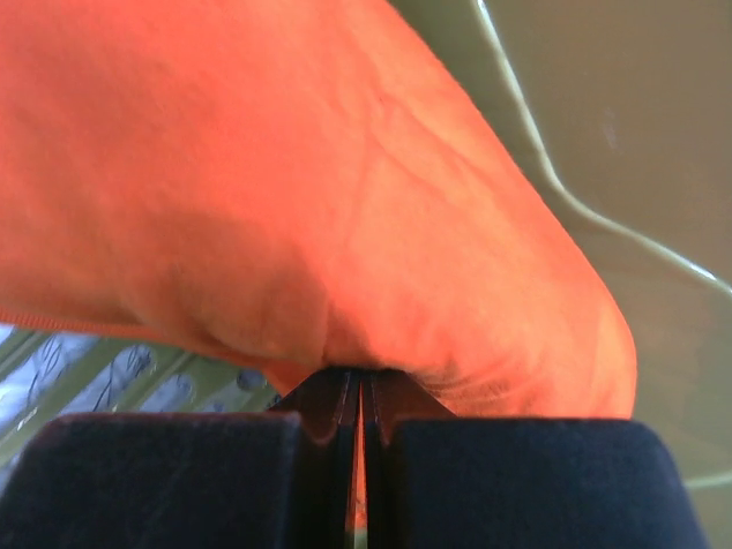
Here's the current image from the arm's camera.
Operator: Roughly how much farther back than pixel (234, 308) is pixel (194, 393) (cm)?
Robot: 4.2
Operator: Distance from camera to pixel (289, 240): does it exceed 26cm? (yes/no)
Robot: no
Operator: Kindly provide the distance between pixel (216, 226) and pixel (234, 308). Answer in cm.
Robot: 2.0
Operator: How far into the scene is pixel (216, 226), counting from the camera (cm)?
Robot: 10.4
